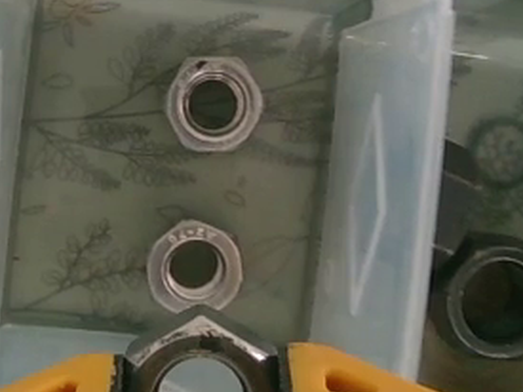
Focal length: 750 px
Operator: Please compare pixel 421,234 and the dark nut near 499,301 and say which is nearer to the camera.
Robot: Pixel 421,234.
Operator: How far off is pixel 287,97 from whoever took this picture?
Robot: 6.3 inches.
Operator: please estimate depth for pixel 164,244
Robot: 6.3 inches.
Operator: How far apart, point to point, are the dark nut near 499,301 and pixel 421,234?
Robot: 2.5 inches.
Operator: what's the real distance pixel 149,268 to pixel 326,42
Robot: 2.4 inches.
